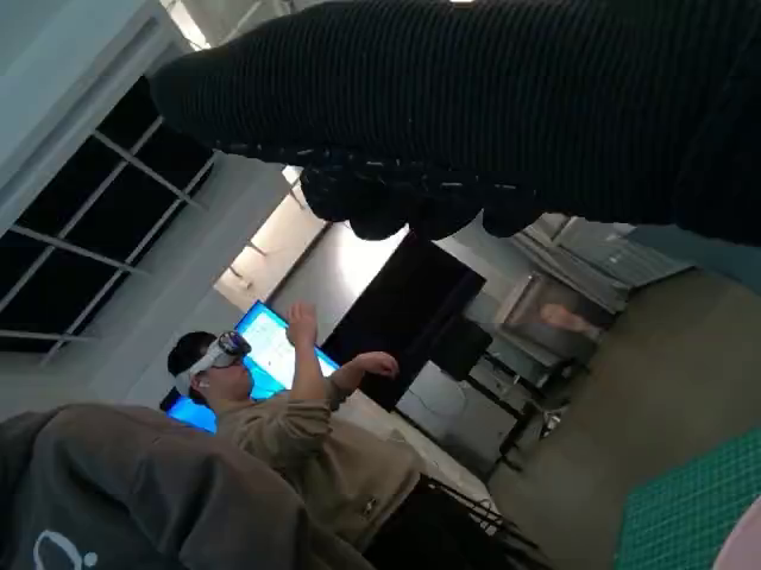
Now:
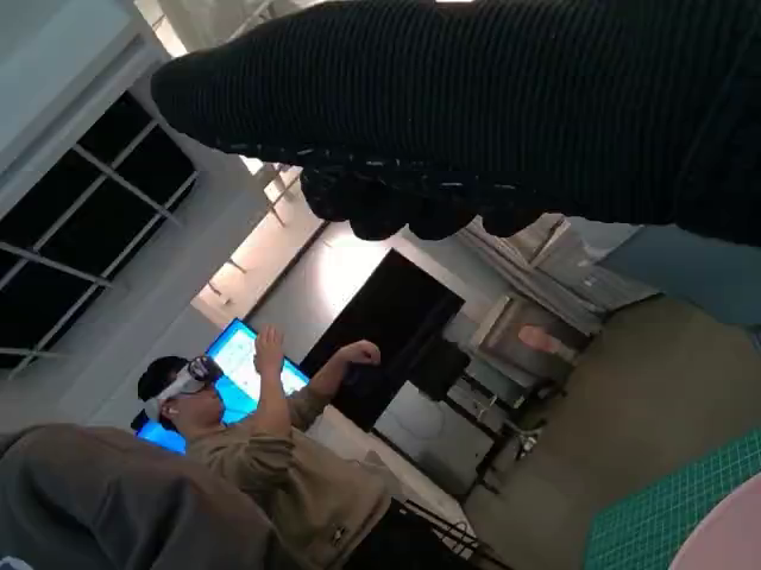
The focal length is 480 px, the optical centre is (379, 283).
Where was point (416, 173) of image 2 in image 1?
on the gripper
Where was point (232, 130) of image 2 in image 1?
on the gripper
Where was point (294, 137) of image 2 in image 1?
on the gripper
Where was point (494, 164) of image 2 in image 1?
on the gripper
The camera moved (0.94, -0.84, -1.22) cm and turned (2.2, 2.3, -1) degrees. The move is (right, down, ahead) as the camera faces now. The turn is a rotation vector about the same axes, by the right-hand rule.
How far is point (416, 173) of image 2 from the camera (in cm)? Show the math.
In image 1: it moves with the camera, so can't triangulate
Estimated depth ≈ 6.8 cm
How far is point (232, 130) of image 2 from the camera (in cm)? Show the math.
In image 1: it moves with the camera, so can't triangulate
Estimated depth ≈ 7.8 cm
